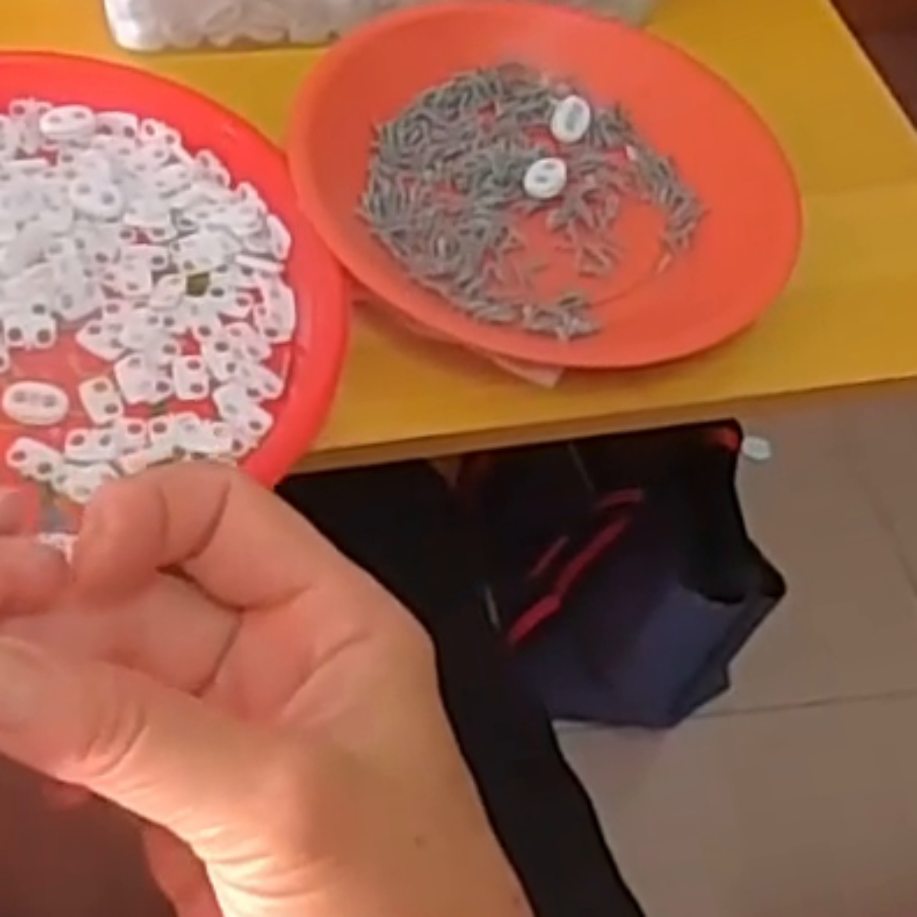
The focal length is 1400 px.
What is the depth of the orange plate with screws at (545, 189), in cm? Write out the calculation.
Endpoints: (298, 185), (799, 185)
True size ~ 20.0 cm
Apparent size = 799 - 298 = 501 px
Distance from the camera = focal length * true size / apparent size = 1400 * 20.0 / 501 = 55.9 cm
